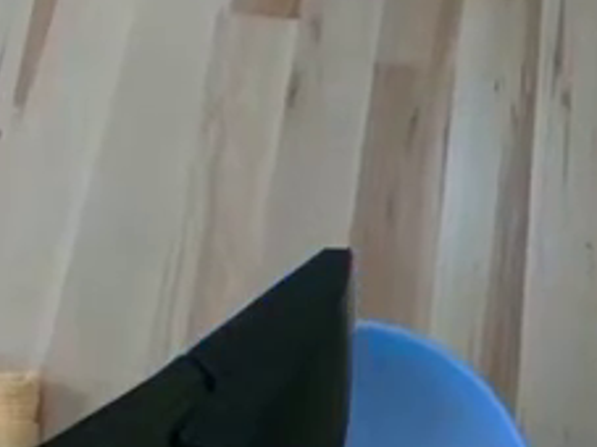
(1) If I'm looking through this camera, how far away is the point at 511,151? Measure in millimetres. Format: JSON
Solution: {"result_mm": 435}
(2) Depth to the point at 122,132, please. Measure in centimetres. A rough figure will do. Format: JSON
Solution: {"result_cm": 46}
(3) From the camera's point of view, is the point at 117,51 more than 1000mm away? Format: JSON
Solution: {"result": false}
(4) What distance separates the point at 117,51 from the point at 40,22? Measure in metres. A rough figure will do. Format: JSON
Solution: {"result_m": 0.05}
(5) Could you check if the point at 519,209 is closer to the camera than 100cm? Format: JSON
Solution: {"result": true}
